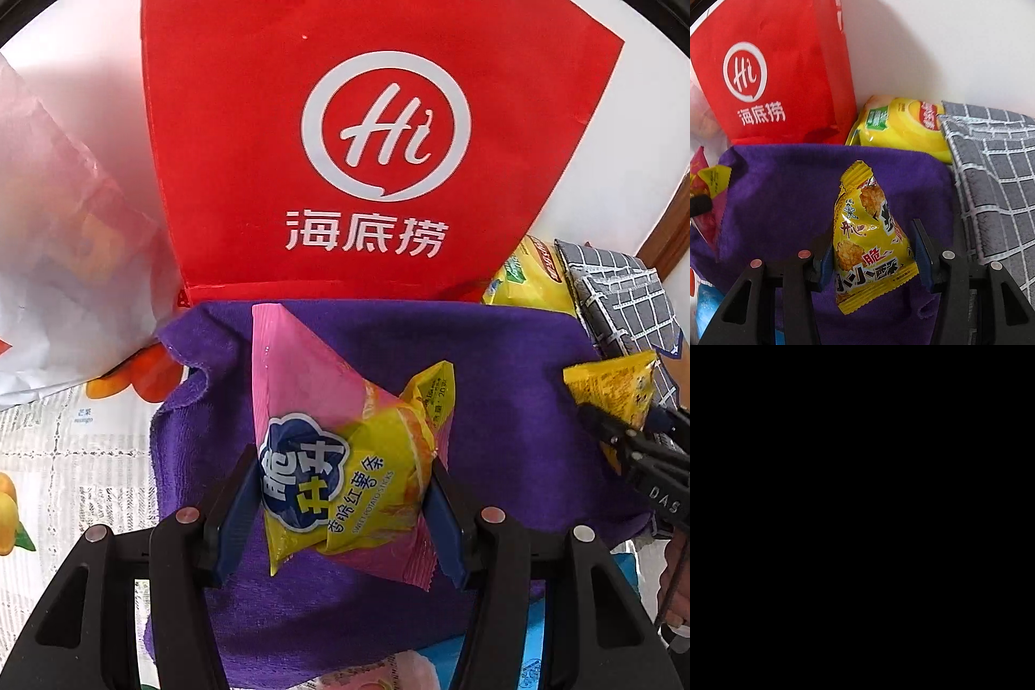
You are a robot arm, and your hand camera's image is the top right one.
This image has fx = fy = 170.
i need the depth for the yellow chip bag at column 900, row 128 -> Approx. 21 centimeters.
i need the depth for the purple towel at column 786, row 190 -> Approx. 20 centimeters.
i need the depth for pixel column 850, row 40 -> Approx. 19 centimeters.
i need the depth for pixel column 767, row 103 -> Approx. 17 centimeters.
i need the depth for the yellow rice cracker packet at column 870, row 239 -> Approx. 8 centimeters.
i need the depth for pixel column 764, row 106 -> Approx. 17 centimeters.
